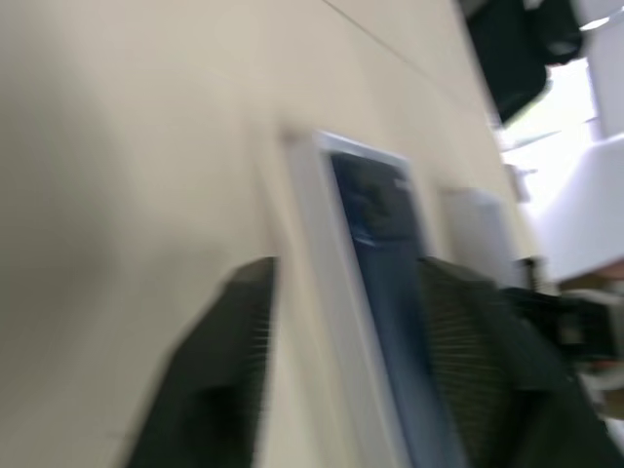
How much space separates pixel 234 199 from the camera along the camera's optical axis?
153 millimetres

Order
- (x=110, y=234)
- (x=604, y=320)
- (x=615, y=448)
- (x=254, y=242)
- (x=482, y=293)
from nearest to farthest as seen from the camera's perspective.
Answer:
(x=615, y=448) → (x=482, y=293) → (x=110, y=234) → (x=254, y=242) → (x=604, y=320)

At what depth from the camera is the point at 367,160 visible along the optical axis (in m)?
0.212

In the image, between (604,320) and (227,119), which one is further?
(604,320)

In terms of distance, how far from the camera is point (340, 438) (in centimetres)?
15.9

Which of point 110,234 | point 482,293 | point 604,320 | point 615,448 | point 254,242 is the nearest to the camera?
point 615,448

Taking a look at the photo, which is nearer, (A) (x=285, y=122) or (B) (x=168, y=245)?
(B) (x=168, y=245)

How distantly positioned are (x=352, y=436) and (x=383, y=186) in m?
0.130

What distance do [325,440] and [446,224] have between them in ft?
0.797

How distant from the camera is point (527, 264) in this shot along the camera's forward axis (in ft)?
0.963

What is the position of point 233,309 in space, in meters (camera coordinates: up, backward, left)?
(-0.014, -0.073, 0.015)

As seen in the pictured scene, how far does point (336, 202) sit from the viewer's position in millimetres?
174

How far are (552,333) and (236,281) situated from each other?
0.249m

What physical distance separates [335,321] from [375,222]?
0.189 ft

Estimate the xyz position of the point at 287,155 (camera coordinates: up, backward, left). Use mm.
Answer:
(39, -186, 12)

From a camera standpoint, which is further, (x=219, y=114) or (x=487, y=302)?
(x=219, y=114)

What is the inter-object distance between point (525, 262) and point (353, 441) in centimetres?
20.9

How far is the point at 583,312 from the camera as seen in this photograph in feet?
0.791

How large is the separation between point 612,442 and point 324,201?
0.130 m

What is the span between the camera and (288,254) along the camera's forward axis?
0.549 ft

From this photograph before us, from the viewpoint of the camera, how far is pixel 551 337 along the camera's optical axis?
251 millimetres

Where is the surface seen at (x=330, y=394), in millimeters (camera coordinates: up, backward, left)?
(-67, -162, -8)

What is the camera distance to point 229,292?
0.260 ft
